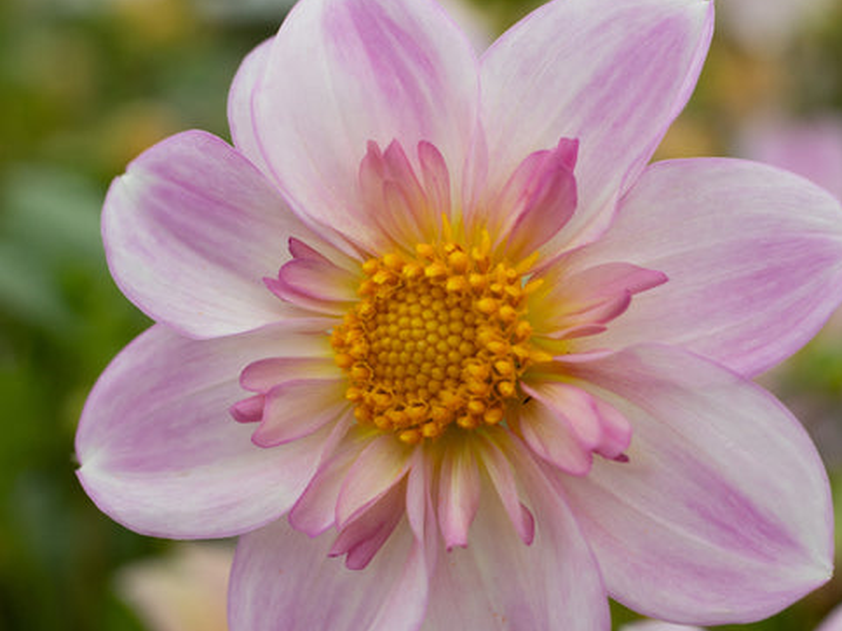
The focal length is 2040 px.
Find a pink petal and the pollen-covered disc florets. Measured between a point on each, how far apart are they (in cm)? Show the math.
Pink petal: at (520, 628), depth ≈ 24.9 cm
Pollen-covered disc florets: at (436, 340), depth ≈ 25.7 cm
Offset in the image plane ≈ 3.7 cm
Depth offset = 25.7 - 24.9 = 0.8 cm
Distance = sqrt(offset in the image plane^2 + depth offset^2) = sqrt(3.7^2 + 0.8^2) = 3.8 cm
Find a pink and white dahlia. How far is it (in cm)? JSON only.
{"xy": [468, 351], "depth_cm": 26.1}
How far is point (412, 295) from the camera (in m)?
0.263
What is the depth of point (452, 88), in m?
0.253
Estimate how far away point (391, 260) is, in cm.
26.2
